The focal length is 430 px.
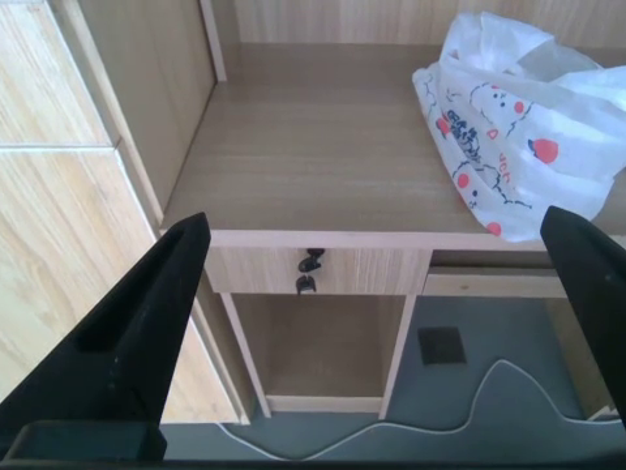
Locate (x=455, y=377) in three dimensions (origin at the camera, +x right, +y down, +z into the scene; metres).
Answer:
(0.352, 0.354, 1.028)

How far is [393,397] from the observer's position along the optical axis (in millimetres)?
1008

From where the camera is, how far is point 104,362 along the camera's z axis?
80 millimetres

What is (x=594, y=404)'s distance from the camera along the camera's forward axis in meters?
0.923

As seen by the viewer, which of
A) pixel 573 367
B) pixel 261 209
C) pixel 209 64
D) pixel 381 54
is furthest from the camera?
pixel 573 367

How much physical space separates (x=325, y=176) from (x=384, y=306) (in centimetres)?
41.9

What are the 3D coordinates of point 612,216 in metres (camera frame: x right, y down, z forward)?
(0.346, -0.022, 0.478)

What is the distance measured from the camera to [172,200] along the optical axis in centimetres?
50.3

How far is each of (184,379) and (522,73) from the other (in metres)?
0.718

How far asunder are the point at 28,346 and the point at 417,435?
0.788 m

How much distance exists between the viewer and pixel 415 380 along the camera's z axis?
3.381 feet

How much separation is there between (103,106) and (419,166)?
0.350m

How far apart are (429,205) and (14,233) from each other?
0.463 m

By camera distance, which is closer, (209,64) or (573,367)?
(209,64)

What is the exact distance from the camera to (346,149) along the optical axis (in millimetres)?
560

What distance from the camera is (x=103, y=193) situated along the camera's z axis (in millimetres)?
438

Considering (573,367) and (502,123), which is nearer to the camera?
(502,123)

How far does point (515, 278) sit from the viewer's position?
539 mm

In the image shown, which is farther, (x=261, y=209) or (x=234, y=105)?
(x=234, y=105)

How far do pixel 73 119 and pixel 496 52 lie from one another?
52.0 centimetres

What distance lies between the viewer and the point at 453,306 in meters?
1.145

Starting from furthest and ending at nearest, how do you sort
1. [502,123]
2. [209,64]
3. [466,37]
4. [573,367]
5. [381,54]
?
[573,367]
[381,54]
[209,64]
[466,37]
[502,123]

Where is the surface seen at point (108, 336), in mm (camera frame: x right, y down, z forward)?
(-42, 21, 90)
